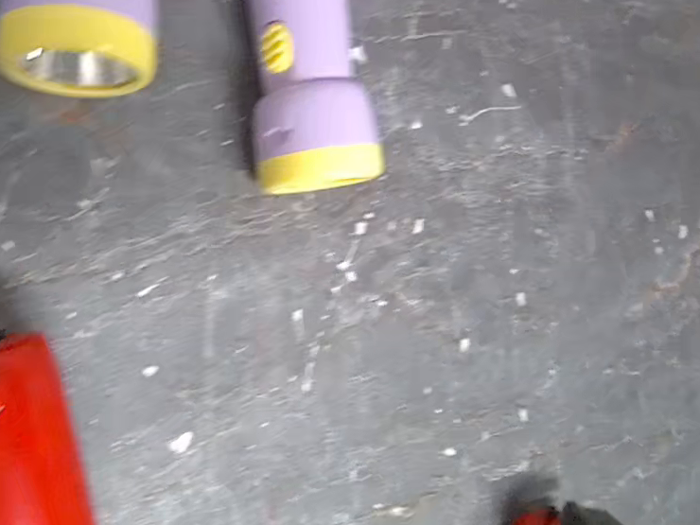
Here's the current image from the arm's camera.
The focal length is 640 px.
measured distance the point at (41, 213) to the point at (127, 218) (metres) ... 0.029
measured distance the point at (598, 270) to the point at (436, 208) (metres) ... 0.148
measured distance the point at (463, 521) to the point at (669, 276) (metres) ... 0.247
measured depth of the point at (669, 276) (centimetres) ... 47.8
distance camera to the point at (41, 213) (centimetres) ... 19.1
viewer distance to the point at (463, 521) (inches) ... 12.9
